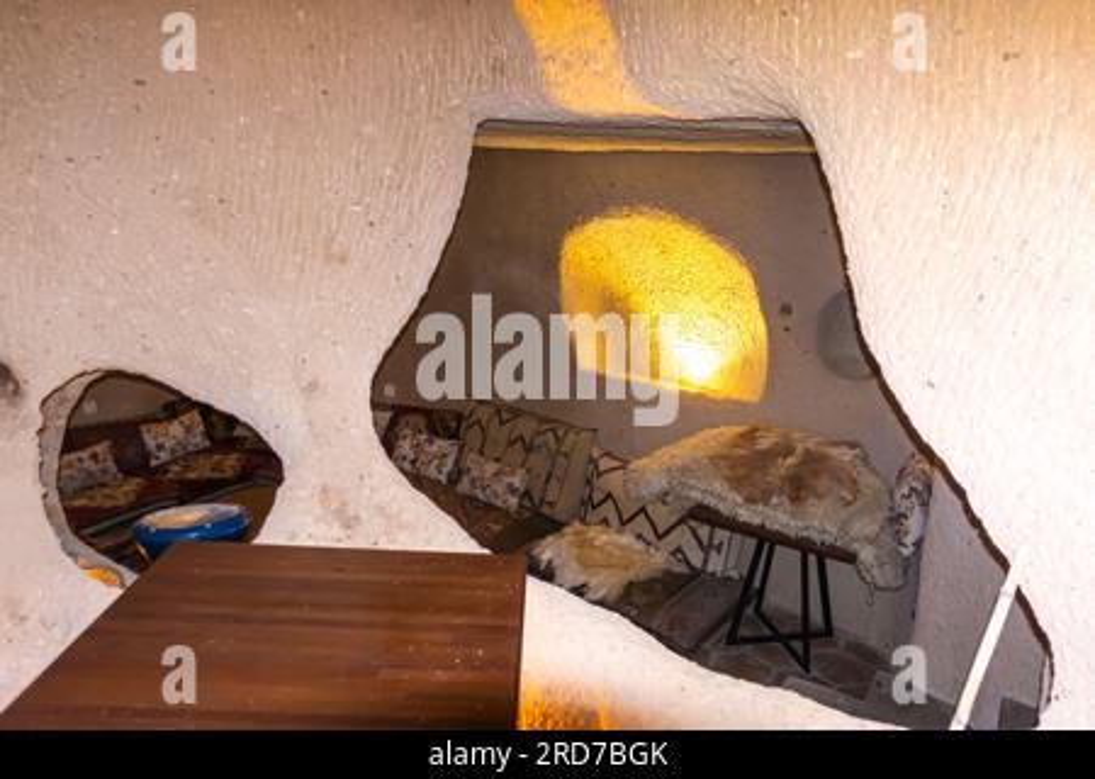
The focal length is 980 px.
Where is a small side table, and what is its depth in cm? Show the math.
Location: (760, 590)
Edge pixels: (709, 507), (809, 670)
Apparent span = sqrt((809 - 709)^2 + (670 - 507)^2) = 191 px
Physical span: about 75.0 cm
Depth = focal length * physical span / apparent span = 980 * 75.0 / 191 = 384.8 cm
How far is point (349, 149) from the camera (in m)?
1.92
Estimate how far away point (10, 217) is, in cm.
193.9
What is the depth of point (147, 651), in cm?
154.5
